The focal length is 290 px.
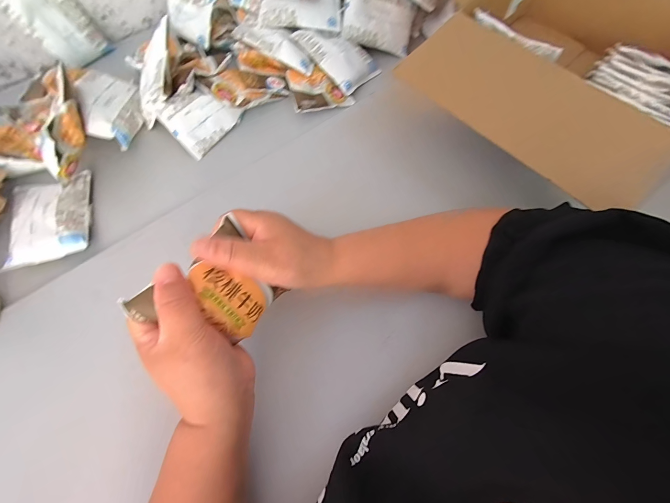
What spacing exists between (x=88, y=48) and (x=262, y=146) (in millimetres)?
359

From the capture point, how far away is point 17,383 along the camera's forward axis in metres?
0.35

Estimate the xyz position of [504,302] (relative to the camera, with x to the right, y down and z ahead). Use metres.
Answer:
(0.151, 0.045, 0.260)

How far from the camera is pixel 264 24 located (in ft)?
1.54

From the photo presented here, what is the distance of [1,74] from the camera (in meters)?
0.49

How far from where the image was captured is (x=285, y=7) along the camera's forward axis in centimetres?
46.1

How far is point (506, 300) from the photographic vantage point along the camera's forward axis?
259mm

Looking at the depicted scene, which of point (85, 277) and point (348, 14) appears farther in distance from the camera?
point (348, 14)

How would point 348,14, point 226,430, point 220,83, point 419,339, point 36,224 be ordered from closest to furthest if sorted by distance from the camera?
point 226,430, point 419,339, point 36,224, point 220,83, point 348,14

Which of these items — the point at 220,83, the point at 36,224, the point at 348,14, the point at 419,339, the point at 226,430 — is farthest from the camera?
the point at 348,14

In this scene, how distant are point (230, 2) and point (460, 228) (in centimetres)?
53.6

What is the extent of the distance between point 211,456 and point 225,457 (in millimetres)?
11

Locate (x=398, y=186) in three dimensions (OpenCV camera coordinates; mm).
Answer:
(92, -94, 423)

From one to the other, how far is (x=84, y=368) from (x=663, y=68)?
89.3cm

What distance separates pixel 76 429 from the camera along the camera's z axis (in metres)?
0.37

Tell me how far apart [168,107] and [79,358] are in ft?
1.22

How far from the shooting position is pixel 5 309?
35.1 cm

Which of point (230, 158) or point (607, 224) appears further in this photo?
point (230, 158)

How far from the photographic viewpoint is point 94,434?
37.9cm

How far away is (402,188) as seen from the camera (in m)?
0.42

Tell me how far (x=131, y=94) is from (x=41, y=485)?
0.52 m

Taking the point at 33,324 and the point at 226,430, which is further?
the point at 33,324

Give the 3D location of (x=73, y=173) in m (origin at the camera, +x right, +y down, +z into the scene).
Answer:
(-0.368, -0.109, 0.411)
